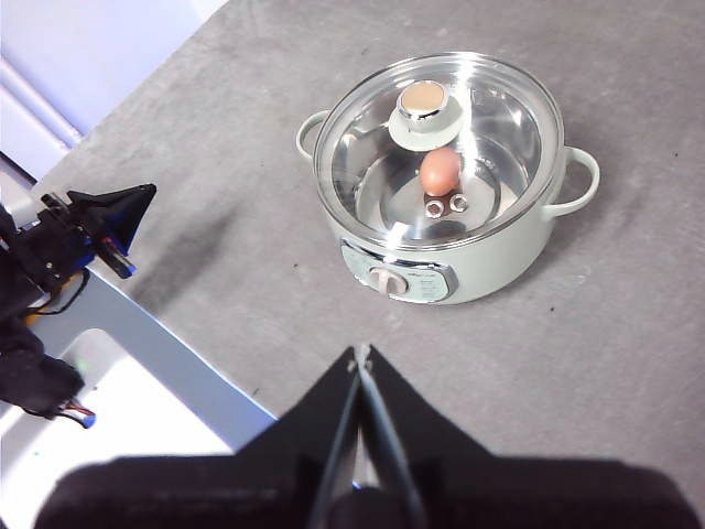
How far off is the egg from whoever took this picture in millimeters? Reply in plain English.
=> Relative to the camera, the egg sits at a depth of 521 mm.
